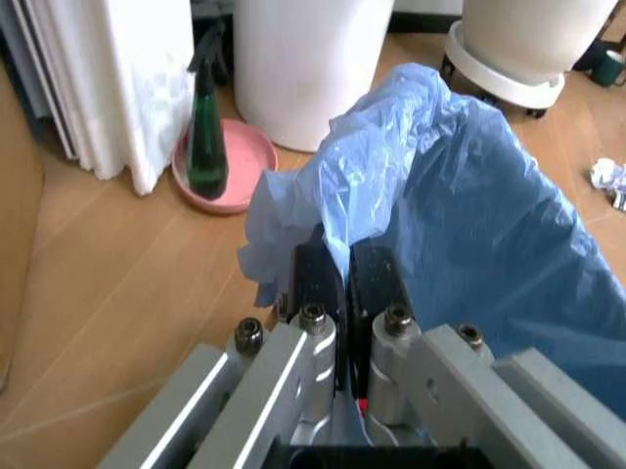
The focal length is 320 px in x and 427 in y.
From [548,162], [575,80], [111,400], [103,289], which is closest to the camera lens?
[111,400]

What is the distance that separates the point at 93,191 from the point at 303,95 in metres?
0.43

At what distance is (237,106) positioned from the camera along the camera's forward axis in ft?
2.56

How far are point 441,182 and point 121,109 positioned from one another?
1.616ft

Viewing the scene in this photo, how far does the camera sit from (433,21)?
1.30 m

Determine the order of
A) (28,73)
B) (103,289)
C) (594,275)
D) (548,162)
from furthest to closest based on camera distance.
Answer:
(548,162)
(28,73)
(103,289)
(594,275)

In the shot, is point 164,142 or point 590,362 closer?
point 590,362

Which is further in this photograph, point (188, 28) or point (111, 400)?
point (188, 28)

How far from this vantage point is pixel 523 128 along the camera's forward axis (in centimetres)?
103.4

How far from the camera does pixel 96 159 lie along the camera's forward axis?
562mm

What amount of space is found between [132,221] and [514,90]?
1.08m

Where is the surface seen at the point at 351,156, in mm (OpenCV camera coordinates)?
(16, -22, 119)

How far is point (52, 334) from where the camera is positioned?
43.5 cm

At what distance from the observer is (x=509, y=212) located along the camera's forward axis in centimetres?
21.8

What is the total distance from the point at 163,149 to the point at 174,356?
30.7 centimetres

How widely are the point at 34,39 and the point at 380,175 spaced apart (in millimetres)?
580

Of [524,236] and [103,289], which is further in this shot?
[103,289]

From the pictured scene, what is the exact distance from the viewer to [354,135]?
4.89 inches

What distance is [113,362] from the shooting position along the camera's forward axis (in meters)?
0.43

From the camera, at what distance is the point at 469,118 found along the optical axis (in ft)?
0.63

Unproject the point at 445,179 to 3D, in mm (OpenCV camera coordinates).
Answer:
(94, -28, 215)

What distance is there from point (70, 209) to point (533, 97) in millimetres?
1222

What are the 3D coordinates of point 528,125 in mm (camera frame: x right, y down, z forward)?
(744, -276, 1056)
